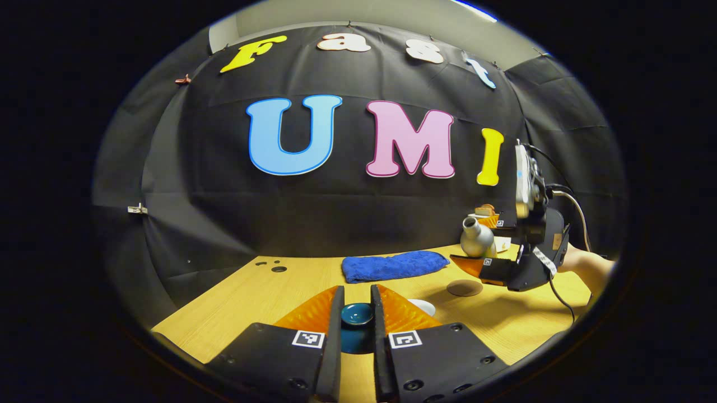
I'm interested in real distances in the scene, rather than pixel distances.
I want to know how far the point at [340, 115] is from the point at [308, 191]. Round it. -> 31 cm
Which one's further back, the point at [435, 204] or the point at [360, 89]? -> the point at [435, 204]
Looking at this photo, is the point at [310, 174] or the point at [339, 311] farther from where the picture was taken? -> the point at [310, 174]
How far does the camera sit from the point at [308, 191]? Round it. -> 57 cm
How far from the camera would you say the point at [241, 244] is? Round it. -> 56 cm
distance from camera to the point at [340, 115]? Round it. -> 53 cm
